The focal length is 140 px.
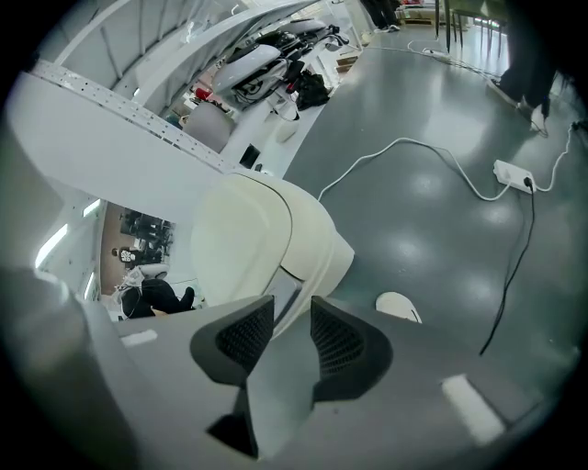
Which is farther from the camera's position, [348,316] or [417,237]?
[417,237]

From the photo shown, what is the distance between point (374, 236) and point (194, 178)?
60.6cm

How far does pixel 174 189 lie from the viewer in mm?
325

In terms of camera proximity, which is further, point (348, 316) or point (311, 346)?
point (311, 346)

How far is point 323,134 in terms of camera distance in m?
0.667

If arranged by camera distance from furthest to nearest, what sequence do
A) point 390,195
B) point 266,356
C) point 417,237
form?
point 266,356, point 390,195, point 417,237

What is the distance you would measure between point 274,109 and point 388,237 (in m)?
0.738

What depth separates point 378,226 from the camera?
42.5 centimetres

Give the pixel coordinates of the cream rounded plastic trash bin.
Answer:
(316, 247)

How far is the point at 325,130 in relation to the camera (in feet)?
2.184

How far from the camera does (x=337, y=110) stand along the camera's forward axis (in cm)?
66.8

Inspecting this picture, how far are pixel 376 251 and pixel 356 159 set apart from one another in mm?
389

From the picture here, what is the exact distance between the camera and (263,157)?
112.7cm

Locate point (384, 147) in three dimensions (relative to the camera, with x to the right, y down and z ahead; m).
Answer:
(0.375, -0.357, 0.463)

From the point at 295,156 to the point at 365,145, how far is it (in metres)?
0.381

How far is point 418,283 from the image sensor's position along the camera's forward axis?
0.318 meters

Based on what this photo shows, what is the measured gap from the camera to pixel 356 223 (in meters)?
0.470

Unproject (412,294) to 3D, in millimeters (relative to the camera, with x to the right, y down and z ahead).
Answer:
(350, 182, 320)
